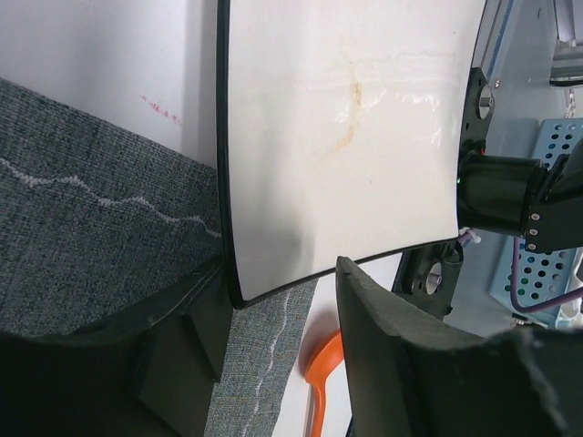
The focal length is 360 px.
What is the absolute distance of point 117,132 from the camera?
109 mm

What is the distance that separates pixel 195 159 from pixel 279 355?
4.40 inches

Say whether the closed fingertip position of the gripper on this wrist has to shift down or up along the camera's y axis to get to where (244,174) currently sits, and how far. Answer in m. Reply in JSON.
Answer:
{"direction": "up", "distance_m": 0.035}

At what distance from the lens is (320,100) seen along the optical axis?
0.554 ft

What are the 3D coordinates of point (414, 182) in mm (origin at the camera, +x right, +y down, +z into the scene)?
(80, -27, 240)

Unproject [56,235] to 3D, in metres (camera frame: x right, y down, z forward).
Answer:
(-0.070, 0.004, 0.103)

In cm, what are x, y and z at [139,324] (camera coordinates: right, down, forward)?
(-3.3, 2.2, 7.5)

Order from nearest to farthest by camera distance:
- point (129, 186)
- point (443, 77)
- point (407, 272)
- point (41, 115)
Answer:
point (41, 115), point (129, 186), point (443, 77), point (407, 272)

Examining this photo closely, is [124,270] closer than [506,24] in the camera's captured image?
Yes

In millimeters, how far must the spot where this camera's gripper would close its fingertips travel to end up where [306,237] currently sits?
29

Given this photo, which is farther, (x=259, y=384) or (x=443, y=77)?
(x=443, y=77)

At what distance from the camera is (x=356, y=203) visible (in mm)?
202

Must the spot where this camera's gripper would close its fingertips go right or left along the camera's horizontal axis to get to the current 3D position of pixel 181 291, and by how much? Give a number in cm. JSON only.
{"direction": "left", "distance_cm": 2.7}

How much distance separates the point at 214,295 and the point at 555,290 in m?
0.464

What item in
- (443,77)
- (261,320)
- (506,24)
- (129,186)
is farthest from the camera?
(506,24)

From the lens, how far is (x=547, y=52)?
0.459 m

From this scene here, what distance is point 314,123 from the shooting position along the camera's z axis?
16.9 centimetres

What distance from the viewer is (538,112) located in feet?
1.590

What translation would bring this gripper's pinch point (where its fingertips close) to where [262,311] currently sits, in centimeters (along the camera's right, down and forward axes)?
(-1.1, 2.7, 2.3)

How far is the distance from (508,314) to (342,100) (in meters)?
0.622

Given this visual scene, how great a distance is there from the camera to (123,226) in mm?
117

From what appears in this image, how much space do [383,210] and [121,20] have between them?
16.6 centimetres

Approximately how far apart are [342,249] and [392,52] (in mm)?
115

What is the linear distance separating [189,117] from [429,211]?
0.193 metres

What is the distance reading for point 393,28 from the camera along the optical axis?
0.649 feet

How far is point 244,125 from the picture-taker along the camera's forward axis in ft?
0.462

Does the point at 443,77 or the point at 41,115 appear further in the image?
the point at 443,77
